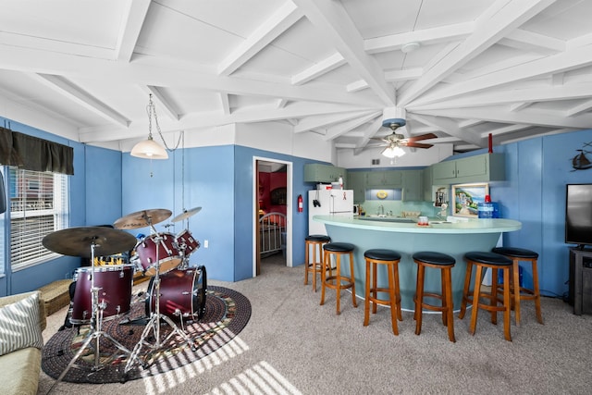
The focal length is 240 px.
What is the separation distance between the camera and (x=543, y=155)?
326 cm

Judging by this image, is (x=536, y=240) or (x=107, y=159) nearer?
(x=536, y=240)

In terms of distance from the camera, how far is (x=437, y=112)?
10.6ft

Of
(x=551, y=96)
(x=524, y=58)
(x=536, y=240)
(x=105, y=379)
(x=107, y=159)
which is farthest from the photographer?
(x=107, y=159)

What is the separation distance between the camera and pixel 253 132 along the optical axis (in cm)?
404

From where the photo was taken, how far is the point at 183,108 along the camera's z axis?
136 inches

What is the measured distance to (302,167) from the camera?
4.89 metres

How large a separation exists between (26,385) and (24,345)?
19.1 inches

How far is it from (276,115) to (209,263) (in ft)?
8.57

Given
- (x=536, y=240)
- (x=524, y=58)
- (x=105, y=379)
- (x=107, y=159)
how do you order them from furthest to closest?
(x=107, y=159), (x=536, y=240), (x=524, y=58), (x=105, y=379)

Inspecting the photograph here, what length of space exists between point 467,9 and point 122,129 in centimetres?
465

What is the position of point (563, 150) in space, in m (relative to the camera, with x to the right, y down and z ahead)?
(3.56, -0.63, 3.15)

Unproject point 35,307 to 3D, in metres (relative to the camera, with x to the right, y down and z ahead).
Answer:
(-1.93, 0.81, 1.75)

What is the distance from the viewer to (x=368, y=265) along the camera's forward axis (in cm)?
244

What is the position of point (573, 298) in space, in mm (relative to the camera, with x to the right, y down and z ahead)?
(3314, 1202, 2826)

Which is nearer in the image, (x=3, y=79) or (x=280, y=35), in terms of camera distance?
(x=280, y=35)

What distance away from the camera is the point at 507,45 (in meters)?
1.99

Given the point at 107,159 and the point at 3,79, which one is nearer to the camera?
the point at 3,79

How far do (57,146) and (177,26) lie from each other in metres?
3.18

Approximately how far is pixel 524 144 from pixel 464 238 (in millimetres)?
2124

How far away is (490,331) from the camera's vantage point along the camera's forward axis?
2.39 m

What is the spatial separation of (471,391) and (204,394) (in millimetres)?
1888

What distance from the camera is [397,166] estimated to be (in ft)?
20.2
